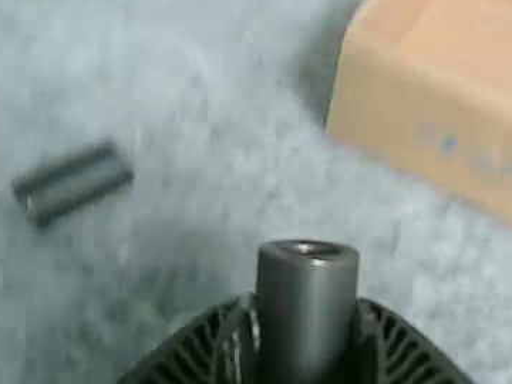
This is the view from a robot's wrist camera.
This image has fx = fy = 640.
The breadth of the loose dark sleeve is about 1.7 centimetres.
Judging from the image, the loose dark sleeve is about 3.4 centimetres long.
